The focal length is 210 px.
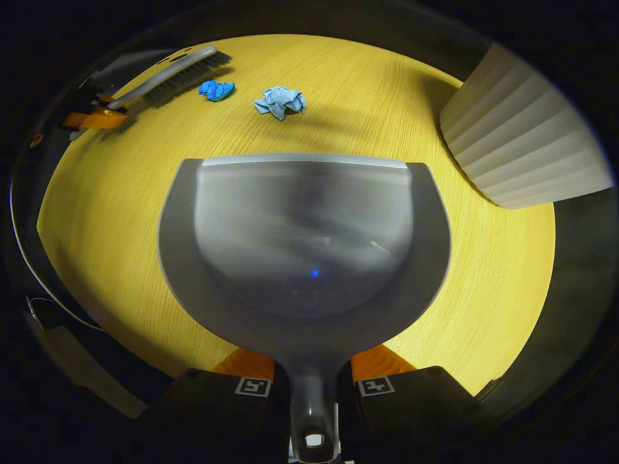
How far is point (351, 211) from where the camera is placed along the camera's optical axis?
0.505 feet

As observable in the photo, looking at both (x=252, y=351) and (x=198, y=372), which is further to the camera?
(x=252, y=351)

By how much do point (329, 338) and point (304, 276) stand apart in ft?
0.177

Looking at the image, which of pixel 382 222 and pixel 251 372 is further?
pixel 382 222

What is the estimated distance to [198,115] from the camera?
192 millimetres

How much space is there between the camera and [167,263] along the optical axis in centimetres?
10.4

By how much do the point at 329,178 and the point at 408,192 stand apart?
0.067m

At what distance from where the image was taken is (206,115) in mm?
192

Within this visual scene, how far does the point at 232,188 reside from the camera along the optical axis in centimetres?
15.3

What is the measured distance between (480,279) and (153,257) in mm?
345

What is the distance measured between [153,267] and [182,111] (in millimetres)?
228

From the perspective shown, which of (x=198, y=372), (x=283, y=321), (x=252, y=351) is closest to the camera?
(x=198, y=372)

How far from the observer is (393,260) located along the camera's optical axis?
0.480 ft

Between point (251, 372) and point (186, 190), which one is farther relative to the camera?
point (186, 190)

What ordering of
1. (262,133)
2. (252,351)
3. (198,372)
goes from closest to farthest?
1. (198,372)
2. (252,351)
3. (262,133)

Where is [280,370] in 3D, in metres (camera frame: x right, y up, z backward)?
(-0.014, -0.076, -0.078)

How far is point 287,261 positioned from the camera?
5.77 inches

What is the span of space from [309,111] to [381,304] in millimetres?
225

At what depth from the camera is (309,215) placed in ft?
0.504

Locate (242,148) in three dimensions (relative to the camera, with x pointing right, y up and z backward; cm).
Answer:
(-6.7, 9.5, -18.4)

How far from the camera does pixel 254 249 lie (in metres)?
0.147

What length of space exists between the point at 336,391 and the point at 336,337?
1.76 inches

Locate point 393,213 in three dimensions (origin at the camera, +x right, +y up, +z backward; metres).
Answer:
(0.066, 0.017, -0.153)
